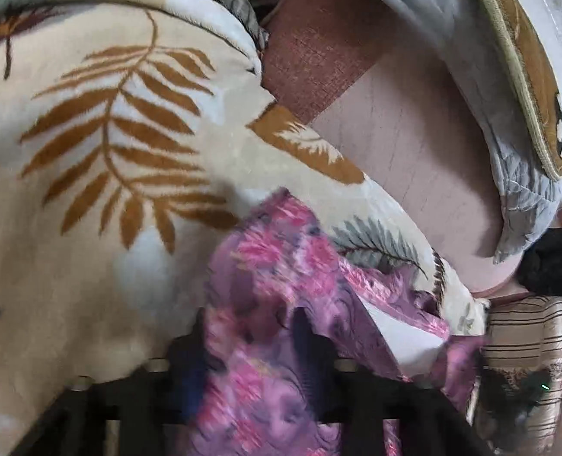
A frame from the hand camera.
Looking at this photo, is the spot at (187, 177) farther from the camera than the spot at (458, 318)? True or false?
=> False
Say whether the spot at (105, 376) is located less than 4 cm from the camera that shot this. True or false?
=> False
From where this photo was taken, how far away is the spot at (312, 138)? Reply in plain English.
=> Approximately 23.8 cm.
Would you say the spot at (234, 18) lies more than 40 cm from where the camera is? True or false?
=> False
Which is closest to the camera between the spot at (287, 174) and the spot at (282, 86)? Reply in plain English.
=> The spot at (287, 174) is the nearer one.
